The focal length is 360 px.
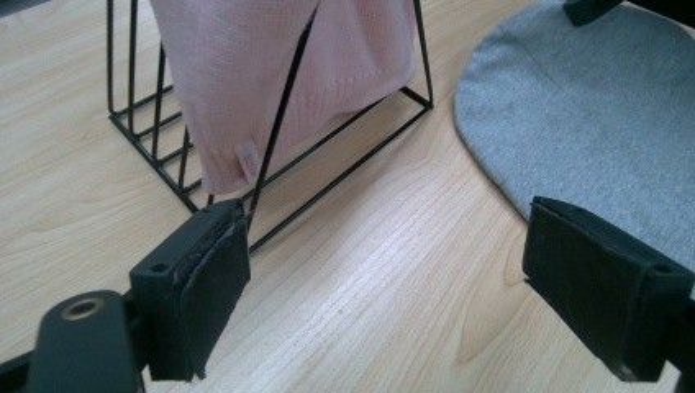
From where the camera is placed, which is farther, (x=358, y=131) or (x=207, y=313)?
(x=358, y=131)

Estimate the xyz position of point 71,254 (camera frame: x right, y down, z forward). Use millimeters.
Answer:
(-163, 34, 208)

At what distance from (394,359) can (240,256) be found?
13.0cm

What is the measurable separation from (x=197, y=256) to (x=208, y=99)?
8.8 centimetres

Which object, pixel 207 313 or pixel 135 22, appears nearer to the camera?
pixel 207 313

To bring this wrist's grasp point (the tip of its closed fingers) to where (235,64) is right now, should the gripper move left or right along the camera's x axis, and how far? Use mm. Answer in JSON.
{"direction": "left", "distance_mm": 50}

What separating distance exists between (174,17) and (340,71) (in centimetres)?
8.6

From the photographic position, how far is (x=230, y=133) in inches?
6.24

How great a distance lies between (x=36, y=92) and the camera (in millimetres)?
275

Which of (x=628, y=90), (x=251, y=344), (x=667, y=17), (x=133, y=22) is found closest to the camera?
(x=251, y=344)

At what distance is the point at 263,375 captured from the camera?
0.592 ft

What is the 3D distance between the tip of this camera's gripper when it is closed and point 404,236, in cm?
11.7

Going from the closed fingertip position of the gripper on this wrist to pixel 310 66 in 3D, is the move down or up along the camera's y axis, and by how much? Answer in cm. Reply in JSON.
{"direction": "up", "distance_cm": 7.0}

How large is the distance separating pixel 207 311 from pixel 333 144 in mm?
200

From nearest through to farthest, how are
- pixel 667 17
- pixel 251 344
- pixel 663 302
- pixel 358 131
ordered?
pixel 663 302 < pixel 251 344 < pixel 358 131 < pixel 667 17

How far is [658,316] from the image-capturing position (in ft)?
0.206

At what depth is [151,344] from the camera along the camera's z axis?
0.065 meters

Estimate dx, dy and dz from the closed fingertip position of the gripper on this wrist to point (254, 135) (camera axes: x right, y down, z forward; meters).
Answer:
(-0.055, -0.037, 0.059)

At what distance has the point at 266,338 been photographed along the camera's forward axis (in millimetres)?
190

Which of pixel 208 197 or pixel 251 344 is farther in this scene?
pixel 208 197

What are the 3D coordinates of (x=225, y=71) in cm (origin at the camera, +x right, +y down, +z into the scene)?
(-4.5, -4.6, 12.9)

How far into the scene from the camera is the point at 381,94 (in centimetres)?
23.7

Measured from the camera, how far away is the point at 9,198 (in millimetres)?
225

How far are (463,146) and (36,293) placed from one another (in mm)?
285

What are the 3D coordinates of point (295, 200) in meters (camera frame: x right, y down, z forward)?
(-0.035, 0.003, 0.236)

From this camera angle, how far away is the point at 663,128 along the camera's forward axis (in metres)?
0.286

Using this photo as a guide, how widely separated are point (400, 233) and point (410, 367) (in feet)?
0.257
